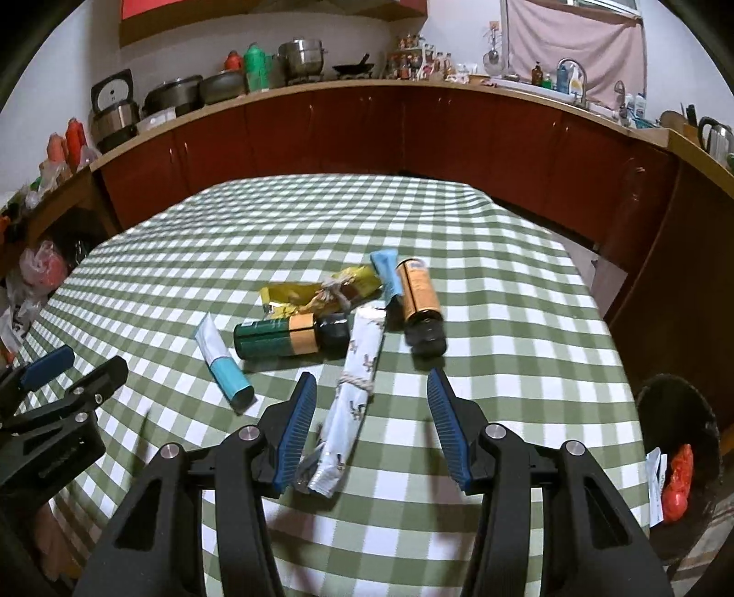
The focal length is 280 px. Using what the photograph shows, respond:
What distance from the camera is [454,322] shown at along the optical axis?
184 mm

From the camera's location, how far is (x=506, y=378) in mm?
144

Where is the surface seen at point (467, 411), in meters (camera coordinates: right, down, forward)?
(0.033, 0.034, 0.088)

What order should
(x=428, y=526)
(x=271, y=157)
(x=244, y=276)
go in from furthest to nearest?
(x=271, y=157) → (x=244, y=276) → (x=428, y=526)

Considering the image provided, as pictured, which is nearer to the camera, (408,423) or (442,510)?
(442,510)

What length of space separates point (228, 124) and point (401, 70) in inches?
58.07

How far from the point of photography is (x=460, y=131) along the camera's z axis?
142.5cm

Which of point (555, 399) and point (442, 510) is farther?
point (555, 399)

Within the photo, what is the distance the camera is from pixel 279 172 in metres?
1.25

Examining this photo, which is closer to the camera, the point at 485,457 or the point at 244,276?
the point at 485,457

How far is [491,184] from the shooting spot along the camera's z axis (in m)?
1.53

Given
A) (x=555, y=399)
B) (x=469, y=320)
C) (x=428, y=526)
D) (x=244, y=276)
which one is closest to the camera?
(x=428, y=526)

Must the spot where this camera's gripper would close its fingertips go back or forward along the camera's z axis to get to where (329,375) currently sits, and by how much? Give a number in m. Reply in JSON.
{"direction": "forward", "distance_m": 0.033}

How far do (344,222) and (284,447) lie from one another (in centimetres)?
25.5

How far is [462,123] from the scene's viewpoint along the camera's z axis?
1381 millimetres

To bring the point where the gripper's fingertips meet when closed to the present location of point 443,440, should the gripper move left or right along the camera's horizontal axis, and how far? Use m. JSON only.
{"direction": "right", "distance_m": 0.024}

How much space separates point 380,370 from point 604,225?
1697 mm

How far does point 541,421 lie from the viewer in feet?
0.41

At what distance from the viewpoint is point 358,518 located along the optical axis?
0.342 ft

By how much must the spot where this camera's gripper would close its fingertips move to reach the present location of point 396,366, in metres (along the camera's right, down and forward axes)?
(0.014, -0.003, 0.035)

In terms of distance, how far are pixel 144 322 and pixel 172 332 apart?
0.05 m

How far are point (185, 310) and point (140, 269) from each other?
0.16m

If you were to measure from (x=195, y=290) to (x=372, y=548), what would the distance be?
0.25 m

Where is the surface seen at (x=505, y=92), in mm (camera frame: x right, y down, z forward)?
(731, -1185, 1063)

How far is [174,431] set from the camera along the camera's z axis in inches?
5.28

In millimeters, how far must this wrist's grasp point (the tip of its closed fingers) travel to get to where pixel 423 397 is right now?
35

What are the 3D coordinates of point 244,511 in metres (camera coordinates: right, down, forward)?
(-0.029, 0.045, 0.047)
